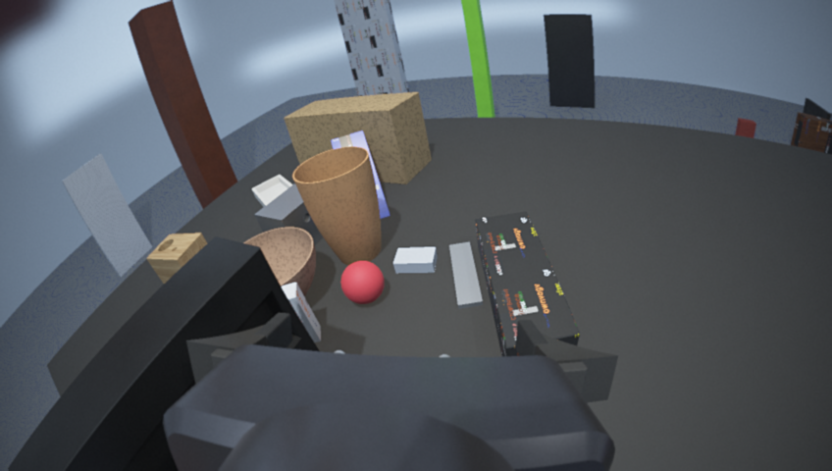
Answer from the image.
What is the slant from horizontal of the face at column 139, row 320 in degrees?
Approx. 0°
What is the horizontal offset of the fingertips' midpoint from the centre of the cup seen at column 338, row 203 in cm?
Approx. 24.4 cm
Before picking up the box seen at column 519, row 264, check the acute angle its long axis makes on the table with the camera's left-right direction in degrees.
Approx. 89°
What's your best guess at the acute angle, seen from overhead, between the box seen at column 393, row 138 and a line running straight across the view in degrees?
Approx. 29°
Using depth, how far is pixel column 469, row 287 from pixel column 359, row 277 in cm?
Approx. 10.5 cm
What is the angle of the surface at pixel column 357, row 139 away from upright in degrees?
Approx. 49°
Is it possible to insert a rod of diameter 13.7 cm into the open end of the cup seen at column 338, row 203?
No
